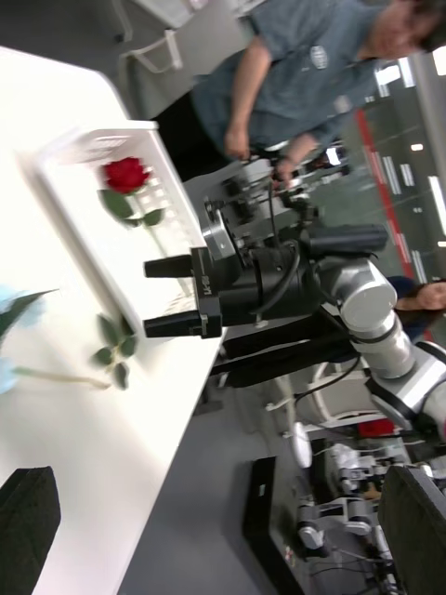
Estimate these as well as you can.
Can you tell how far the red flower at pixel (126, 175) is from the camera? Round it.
Roughly 0.69 metres from the viewpoint.
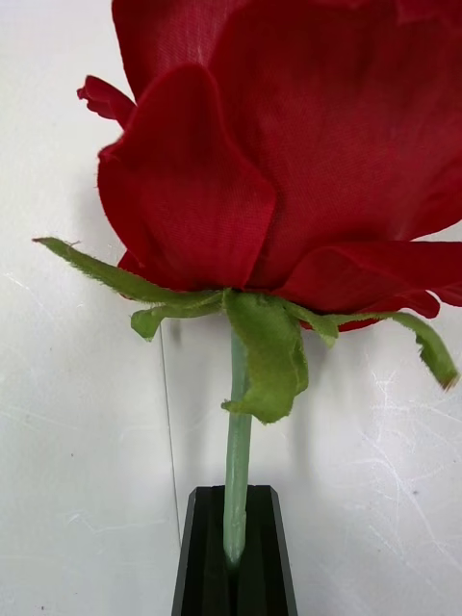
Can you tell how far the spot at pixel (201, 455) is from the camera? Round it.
Roughly 0.12 metres from the viewpoint.
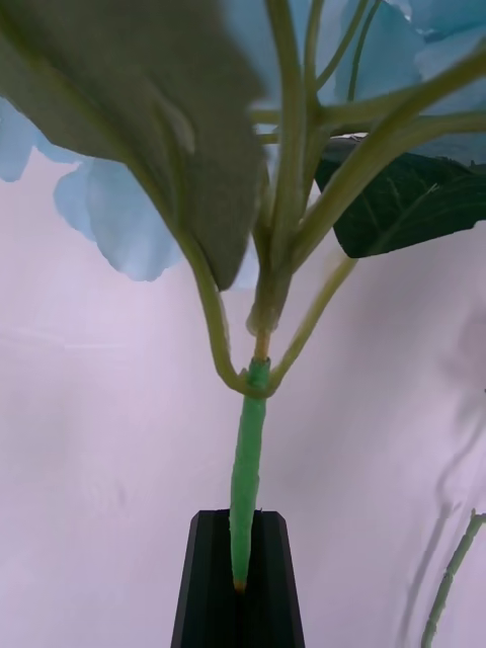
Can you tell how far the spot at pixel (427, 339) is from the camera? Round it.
Roughly 0.23 metres from the viewpoint.
